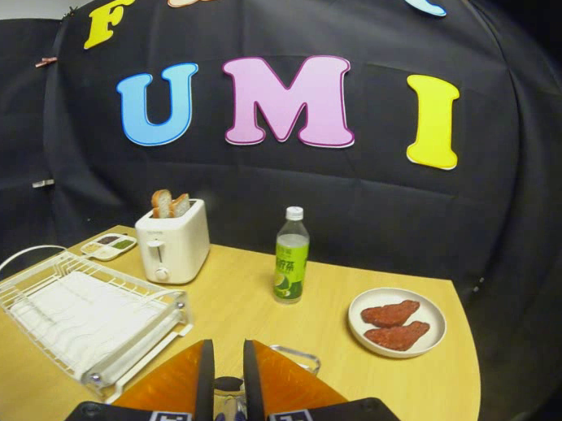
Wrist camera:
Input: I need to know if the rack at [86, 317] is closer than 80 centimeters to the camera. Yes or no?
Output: yes
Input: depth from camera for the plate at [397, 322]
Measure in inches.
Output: 16.6
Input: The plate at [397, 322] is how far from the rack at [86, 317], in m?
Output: 0.597
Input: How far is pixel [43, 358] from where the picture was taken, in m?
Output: 0.250
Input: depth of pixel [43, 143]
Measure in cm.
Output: 75.7
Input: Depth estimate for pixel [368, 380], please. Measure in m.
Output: 0.305
